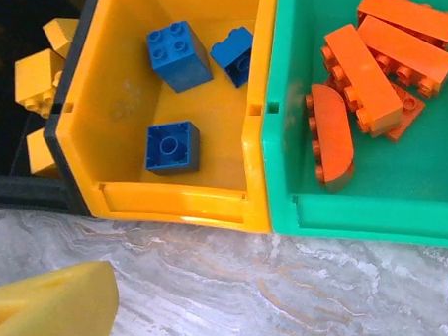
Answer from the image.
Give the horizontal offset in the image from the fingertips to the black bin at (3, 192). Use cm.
left: 19.2 cm
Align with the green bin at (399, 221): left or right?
right
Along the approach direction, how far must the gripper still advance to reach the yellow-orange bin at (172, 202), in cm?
12.1 cm
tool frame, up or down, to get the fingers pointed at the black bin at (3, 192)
down
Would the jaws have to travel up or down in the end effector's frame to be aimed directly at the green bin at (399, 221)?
down
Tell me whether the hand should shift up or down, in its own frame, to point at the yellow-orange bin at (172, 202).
down
